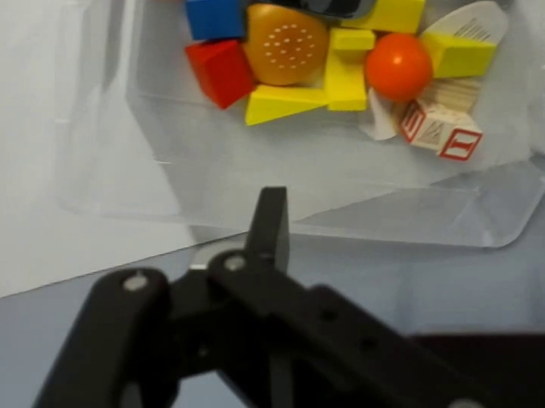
Input: How wide is the red block at (216, 57), for grasping purposes? Use centimeters. Number only.
Output: 3.8
Input: Estimate the real-world distance between the small box at (213, 10) and the red block at (216, 57). Use centimeters. Number only.
Output: 3.2
